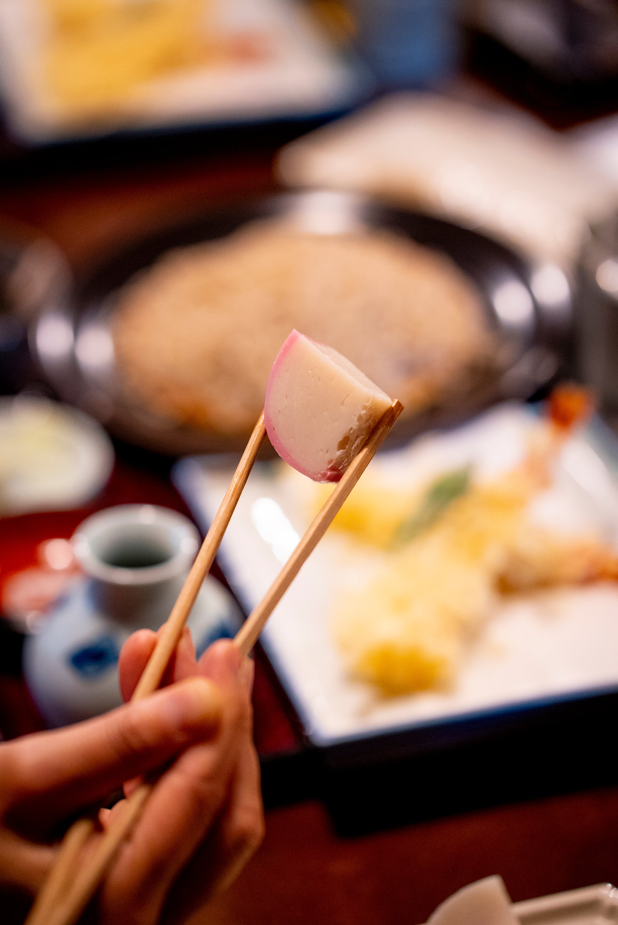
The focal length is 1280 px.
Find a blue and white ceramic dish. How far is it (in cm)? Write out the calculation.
Location: (117, 608)
Edge pixels: (38, 708), (188, 521)
Apparent size = √((188 - 38)² + (708 - 521)²) = 240 px
True size ≈ 7.8 cm
Depth = focal length · true size / apparent size = 1280 · 7.8 / 240 = 41.6 cm
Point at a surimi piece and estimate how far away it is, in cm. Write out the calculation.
Location: (319, 408)
Edge pixels: (302, 334), (334, 480)
Apparent size = √((334 - 302)² + (480 - 334)²) = 149 px
True size ≈ 3.8 cm
Depth = focal length · true size / apparent size = 1280 · 3.8 / 149 = 32.6 cm
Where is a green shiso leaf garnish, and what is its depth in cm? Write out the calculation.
Location: (433, 504)
Edge pixels: (394, 545), (470, 466)
Apparent size = √((470 - 394)² + (545 - 466)²) = 110 px
True size ≈ 4.3 cm
Depth = focal length · true size / apparent size = 1280 · 4.3 / 110 = 50.0 cm
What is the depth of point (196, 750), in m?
0.314
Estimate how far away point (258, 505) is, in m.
0.536
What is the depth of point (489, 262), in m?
0.718
